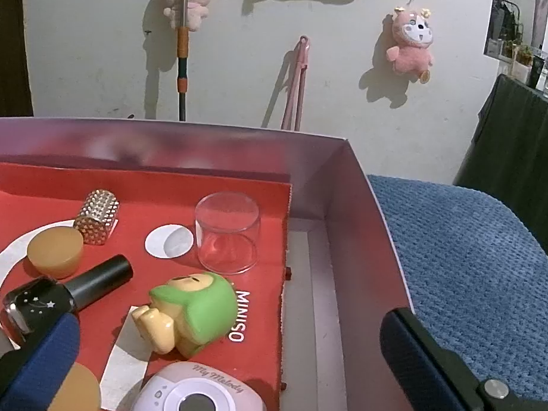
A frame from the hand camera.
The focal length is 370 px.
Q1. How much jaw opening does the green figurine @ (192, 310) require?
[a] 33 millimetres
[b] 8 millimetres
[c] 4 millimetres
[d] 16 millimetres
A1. a

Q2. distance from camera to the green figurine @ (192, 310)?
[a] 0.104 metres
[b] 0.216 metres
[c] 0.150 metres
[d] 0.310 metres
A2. c

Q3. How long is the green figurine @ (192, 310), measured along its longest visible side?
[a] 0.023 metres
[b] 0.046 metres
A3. b

